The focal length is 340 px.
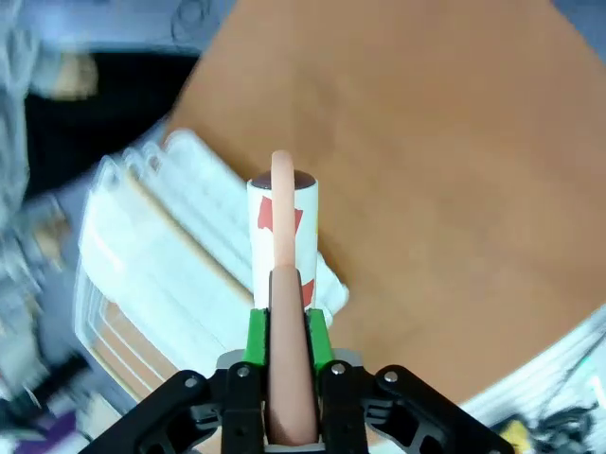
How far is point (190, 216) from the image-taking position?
1.486 feet

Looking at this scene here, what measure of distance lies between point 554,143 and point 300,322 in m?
0.324

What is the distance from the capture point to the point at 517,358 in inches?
14.85

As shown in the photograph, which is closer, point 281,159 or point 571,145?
point 281,159

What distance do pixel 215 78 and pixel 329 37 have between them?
0.155m

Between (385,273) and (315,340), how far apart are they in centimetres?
30.4

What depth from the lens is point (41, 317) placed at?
3.110m

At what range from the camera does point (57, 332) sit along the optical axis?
306.1 cm

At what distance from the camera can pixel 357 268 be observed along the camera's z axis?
1.392 feet

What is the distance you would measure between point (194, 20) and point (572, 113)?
1.549 metres

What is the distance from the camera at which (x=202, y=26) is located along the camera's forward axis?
1304 mm

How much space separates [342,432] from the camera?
8.1 centimetres

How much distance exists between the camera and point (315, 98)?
0.360 m

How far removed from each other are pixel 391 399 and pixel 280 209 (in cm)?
9.8

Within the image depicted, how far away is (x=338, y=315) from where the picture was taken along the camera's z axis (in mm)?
462

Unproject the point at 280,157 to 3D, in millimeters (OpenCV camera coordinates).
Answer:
(-11, -38, 166)

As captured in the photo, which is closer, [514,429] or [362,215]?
[362,215]

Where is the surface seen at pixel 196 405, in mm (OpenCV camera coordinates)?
(-33, 53, 95)

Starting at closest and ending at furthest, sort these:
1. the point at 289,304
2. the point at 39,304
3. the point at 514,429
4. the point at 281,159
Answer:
the point at 289,304
the point at 281,159
the point at 514,429
the point at 39,304

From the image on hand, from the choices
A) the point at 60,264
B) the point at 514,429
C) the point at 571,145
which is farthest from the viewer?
the point at 60,264

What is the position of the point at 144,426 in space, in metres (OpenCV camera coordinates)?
(-0.046, 0.055, 0.081)

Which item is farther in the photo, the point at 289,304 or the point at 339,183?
the point at 339,183

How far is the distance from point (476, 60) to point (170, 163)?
39.4 centimetres
